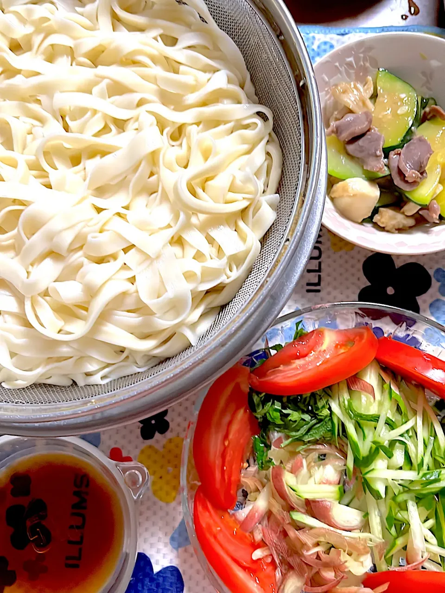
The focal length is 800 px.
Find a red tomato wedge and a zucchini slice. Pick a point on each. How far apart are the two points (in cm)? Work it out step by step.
Red tomato wedge: at (224, 436), depth ≈ 37.5 cm
Zucchini slice: at (394, 110), depth ≈ 39.8 cm
Difference in the image plane ≈ 17.9 cm
Depth difference = 39.8 - 37.5 = 2.3 cm
Distance = √(difference in the image plane² + depth difference²) = √(17.9² + 2.3²) = 18.0 cm
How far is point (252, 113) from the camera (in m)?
0.351
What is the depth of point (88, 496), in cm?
39.1
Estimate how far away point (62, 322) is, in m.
0.337
